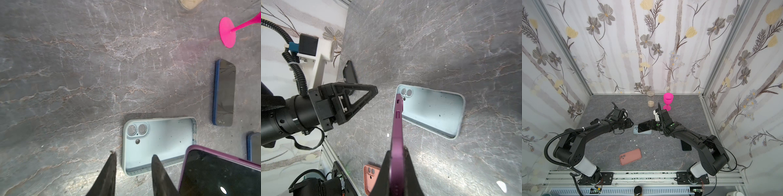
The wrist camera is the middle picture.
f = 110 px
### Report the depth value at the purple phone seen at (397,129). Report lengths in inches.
3.5 in

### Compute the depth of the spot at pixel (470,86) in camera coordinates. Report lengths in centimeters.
17.3 cm

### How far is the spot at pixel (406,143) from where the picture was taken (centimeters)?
25.4 cm

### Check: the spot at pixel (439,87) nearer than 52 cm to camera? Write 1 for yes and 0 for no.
1

